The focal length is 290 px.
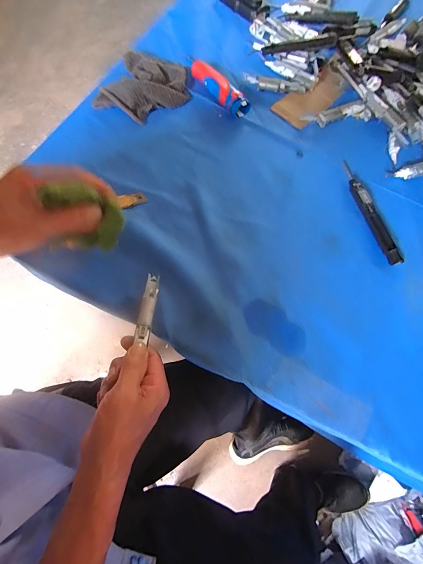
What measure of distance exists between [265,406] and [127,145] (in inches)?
25.97

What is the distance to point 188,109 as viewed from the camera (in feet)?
1.56

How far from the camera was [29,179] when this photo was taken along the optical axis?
0.884ft

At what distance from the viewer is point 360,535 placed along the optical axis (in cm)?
74.0

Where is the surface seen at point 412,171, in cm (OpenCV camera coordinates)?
(30.4, -16.7, 43.4)

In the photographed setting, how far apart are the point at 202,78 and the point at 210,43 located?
124mm

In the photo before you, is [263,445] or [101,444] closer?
[101,444]

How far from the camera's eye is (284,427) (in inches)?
31.79

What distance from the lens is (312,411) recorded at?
0.33 meters

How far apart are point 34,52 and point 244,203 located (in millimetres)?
1686

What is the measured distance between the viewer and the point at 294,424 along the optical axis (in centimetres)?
80.5

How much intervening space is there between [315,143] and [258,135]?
9.2 cm

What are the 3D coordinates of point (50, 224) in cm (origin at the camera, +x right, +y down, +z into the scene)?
(-15.6, -5.5, 27.7)

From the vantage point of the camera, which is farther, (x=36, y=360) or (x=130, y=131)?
(x=36, y=360)

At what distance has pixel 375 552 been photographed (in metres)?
0.71

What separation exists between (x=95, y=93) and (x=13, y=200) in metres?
0.30

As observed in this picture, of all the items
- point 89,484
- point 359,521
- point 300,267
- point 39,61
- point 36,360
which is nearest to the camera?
point 89,484

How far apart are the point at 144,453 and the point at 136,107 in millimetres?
552

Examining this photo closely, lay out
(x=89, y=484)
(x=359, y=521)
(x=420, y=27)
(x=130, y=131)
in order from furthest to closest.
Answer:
(x=359, y=521)
(x=420, y=27)
(x=130, y=131)
(x=89, y=484)

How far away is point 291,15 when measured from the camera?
552 mm

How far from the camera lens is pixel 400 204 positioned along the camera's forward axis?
425mm

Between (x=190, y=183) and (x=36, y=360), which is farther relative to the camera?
(x=36, y=360)

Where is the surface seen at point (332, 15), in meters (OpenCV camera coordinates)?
(0.215, -0.472, 0.509)
